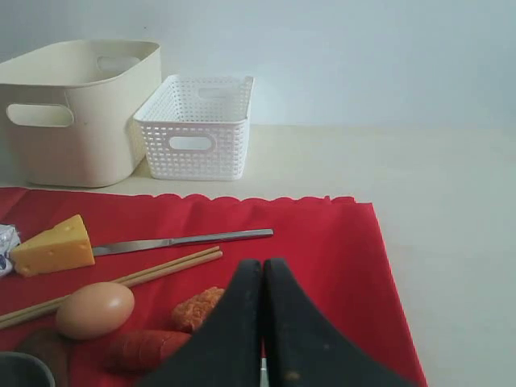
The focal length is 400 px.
Question: sideways offset the chopsticks located at x=162, y=270 vs gripper
Answer: Estimate: 9.1 centimeters to the left.

Question: How far off is the chopsticks located at x=162, y=270 from whoever took this picture?
Answer: That's 38.7 centimeters.

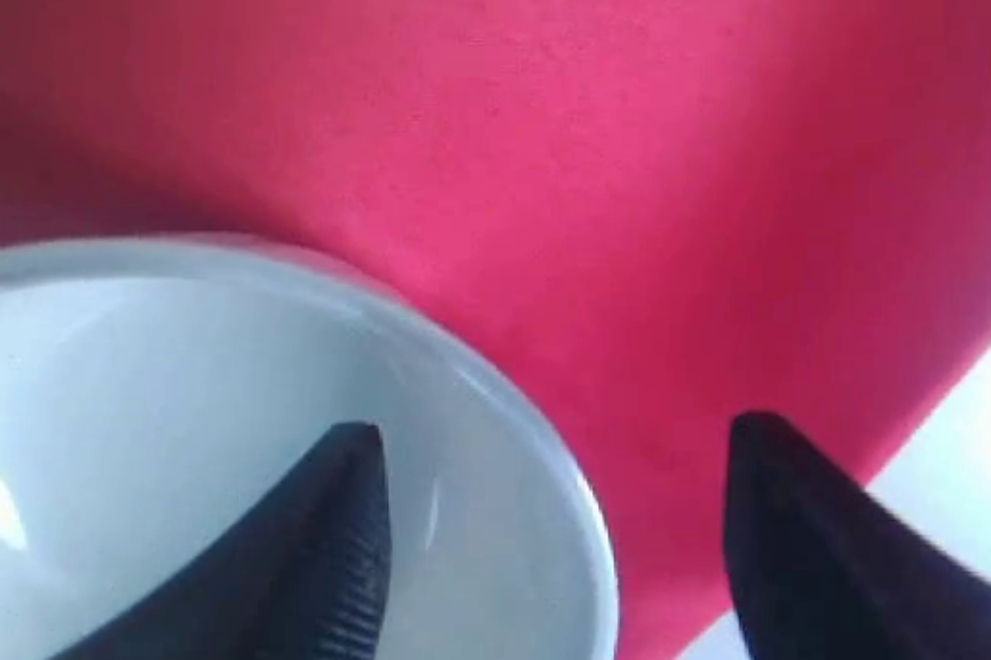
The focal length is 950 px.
Question: sideways offset the bowl located at x=122, y=437 vs gripper
Answer: Estimate: 7.6 centimeters to the left.

Question: How far off is the bowl located at x=122, y=437 from whoever took this picture?
Answer: That's 17.1 centimeters.

